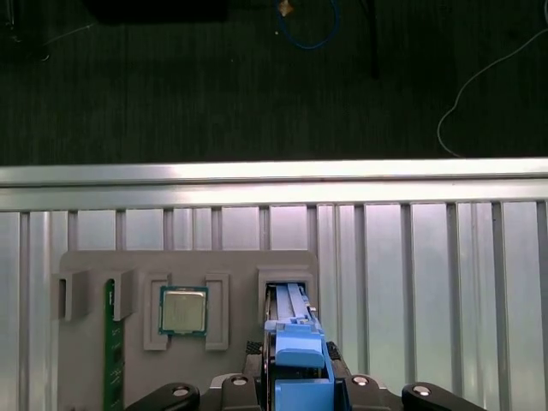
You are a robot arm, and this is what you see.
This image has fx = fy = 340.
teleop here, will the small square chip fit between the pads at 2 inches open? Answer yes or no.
Yes
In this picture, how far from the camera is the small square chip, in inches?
Its depth is about 10.1 inches.
